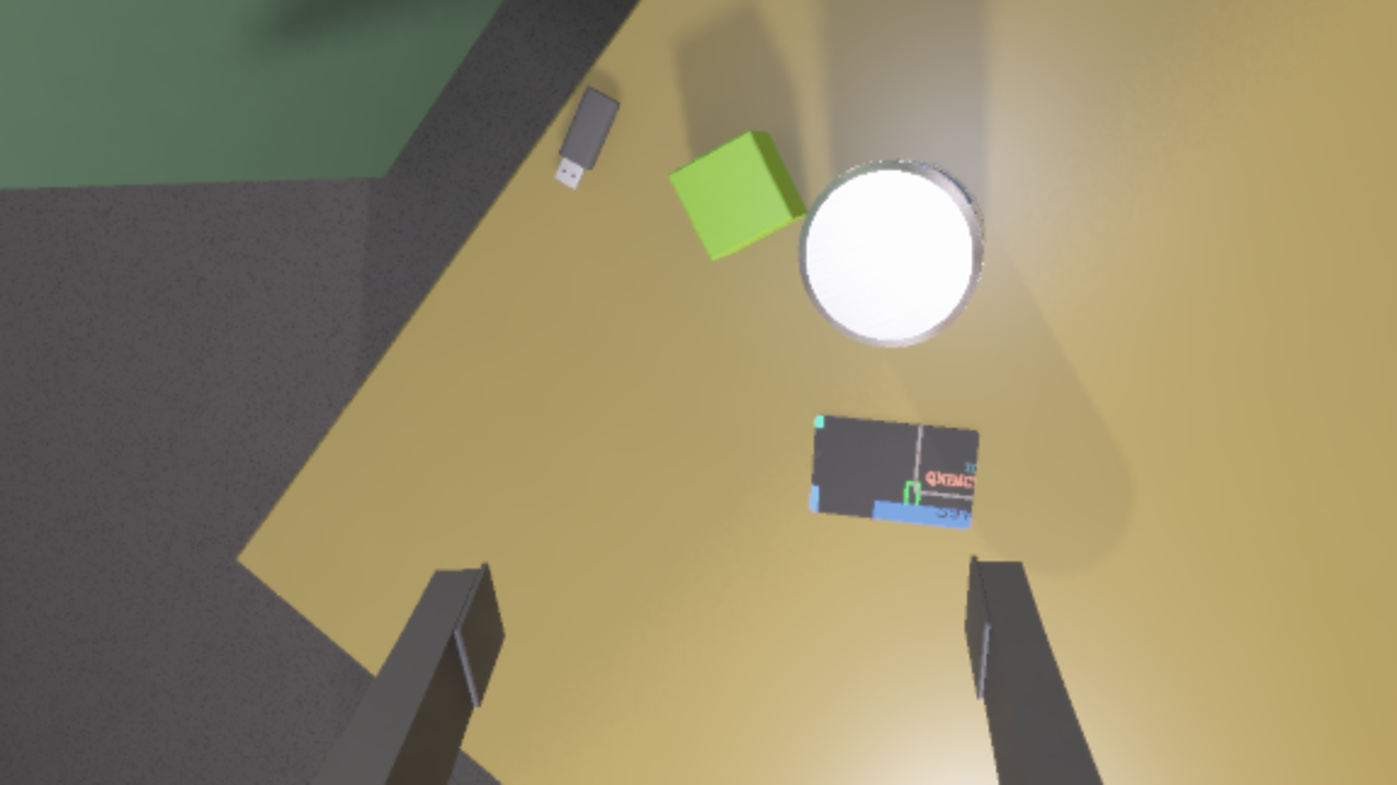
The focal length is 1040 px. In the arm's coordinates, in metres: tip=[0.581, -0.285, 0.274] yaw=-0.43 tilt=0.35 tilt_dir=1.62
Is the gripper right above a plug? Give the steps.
Plug: at (586, 137)
Where the gripper would land: (899, 317)
Error right in the image ~ -0.166 m
Error up in the image ~ 0.075 m
Image right, in the arm's axes = (cos(yaw), sin(yaw)) = (cos(-0.43), sin(-0.43)) = (0.909, -0.417)
Image up, in the arm's axes = (-sin(yaw), cos(yaw)) = (0.417, 0.909)
Move = error right * image right + error up * image up = -0.166 * (0.909, -0.417) + 0.075 * (0.417, 0.909) = (-0.120, 0.137) m
Target = tip + move = (0.581, -0.285) + (-0.120, 0.137) = (0.461, -0.148) m
Distance to move = sqrt((-0.120)**2 + 0.137**2) = 0.182 m
Lined up (within 0.02 m)? 0.182 >= 0.02, so no
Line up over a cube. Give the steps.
Cube: at (737, 193)
Where the gripper would land: (899, 317)
Error right in the image ~ -0.081 m
Error up in the image ~ 0.047 m
Image right, in the arm's axes = (cos(yaw), sin(yaw)) = (cos(-0.43), sin(-0.43)) = (0.909, -0.417)
Image up, in the arm's axes = (-sin(yaw), cos(yaw)) = (0.417, 0.909)
Move = error right * image right + error up * image up = -0.081 * (0.909, -0.417) + 0.047 * (0.417, 0.909) = (-0.054, 0.077) m
Target = tip + move = (0.581, -0.285) + (-0.054, 0.077) = (0.527, -0.208) m
Distance to move = sqrt((-0.054)**2 + 0.077**2) = 0.094 m
Already lined up (within 0.02 m)? 0.094 >= 0.02, so no
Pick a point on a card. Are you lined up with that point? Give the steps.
Card: at (895, 470)
Where the gripper would land: (899, 317)
Error right in the image ~ -0.012 m
Error up in the image ~ -0.097 m
Image right, in the arm's axes = (cos(yaw), sin(yaw)) = (cos(-0.43), sin(-0.43)) = (0.909, -0.417)
Image up, in the arm's axes = (-sin(yaw), cos(yaw)) = (0.417, 0.909)
Move = error right * image right + error up * image up = -0.012 * (0.909, -0.417) + (-0.097) * (0.417, 0.909) = (-0.051, -0.083) m
Target = tip + move = (0.581, -0.285) + (-0.051, -0.083) = (0.530, -0.368) m
Distance to move = sqrt((-0.051)**2 + (-0.083)**2) = 0.097 m
Lined up (within 0.02 m)? 0.097 >= 0.02, so no
